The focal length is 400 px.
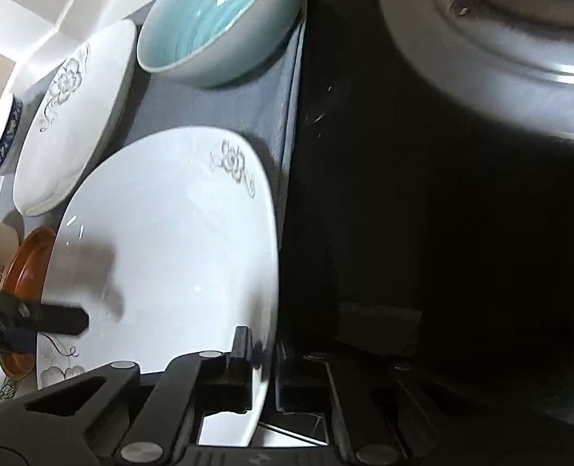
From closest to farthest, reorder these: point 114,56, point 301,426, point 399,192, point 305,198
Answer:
point 301,426, point 399,192, point 305,198, point 114,56

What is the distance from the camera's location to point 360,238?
0.17 metres

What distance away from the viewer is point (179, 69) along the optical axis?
20.6cm

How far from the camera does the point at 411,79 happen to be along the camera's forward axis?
17.5 cm

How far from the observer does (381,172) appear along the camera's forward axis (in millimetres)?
172

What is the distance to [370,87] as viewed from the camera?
0.611ft

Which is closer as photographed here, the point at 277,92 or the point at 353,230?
the point at 353,230

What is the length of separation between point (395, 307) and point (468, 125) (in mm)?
83

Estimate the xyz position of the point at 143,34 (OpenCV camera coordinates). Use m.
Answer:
(-0.097, -0.138, 0.240)

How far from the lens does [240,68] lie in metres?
0.22

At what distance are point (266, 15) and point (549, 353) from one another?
20.0cm

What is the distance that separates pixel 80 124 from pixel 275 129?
23.8cm

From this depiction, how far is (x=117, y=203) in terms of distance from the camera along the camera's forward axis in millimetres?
226

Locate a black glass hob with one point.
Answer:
(462, 214)

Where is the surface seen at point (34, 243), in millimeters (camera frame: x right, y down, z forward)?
(-233, 9, 319)

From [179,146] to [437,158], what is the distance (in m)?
0.12

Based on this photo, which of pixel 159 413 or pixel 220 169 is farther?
pixel 220 169

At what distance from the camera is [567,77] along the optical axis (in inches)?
5.05
